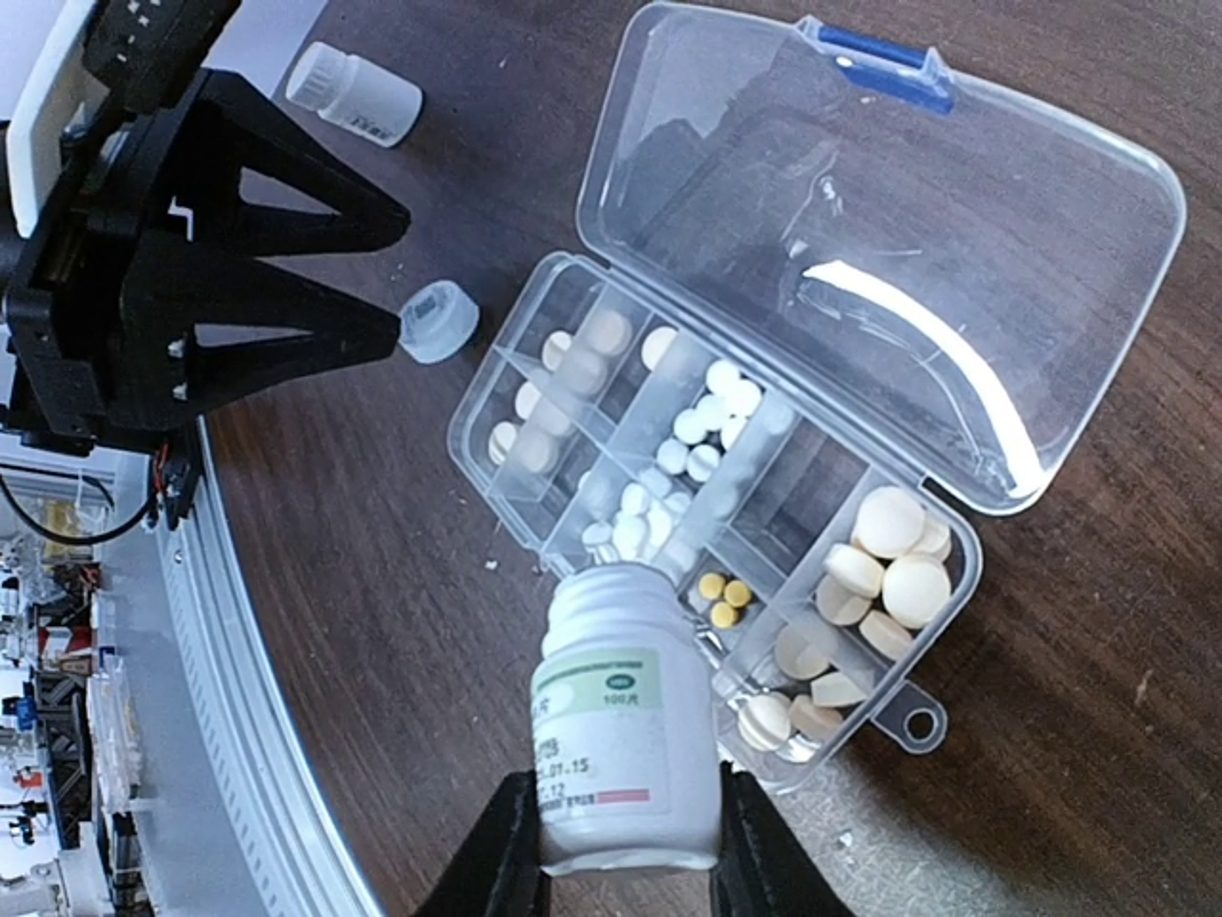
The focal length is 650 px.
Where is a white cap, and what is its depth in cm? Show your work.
Location: (440, 316)
Endpoints: (408, 350), (465, 293)
Span in pixels = √((465 - 408)² + (350 - 293)²) = 81 px
Physical span ≈ 2.5 cm
Distance = focal length × physical span / span in pixels = 650 × 2.5 / 81 = 20.1 cm
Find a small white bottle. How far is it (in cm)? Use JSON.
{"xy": [350, 90], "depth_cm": 23.4}
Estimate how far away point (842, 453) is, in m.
0.127
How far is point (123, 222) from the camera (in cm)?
11.3
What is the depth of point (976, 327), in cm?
11.4
